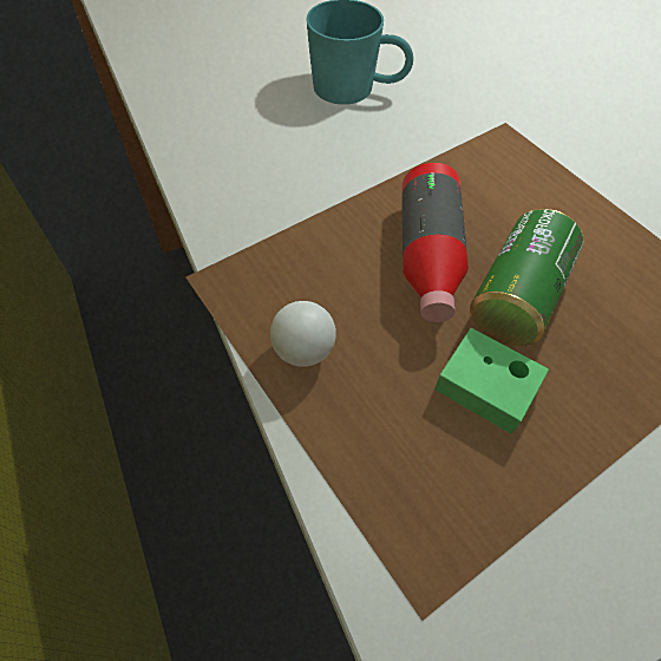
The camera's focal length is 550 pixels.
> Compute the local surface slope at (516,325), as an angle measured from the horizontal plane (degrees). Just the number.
90
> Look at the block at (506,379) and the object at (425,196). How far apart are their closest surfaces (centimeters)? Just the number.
1.8
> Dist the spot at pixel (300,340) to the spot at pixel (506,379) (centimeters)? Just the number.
17.4
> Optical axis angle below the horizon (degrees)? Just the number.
57
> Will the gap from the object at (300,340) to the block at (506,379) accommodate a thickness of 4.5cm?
yes
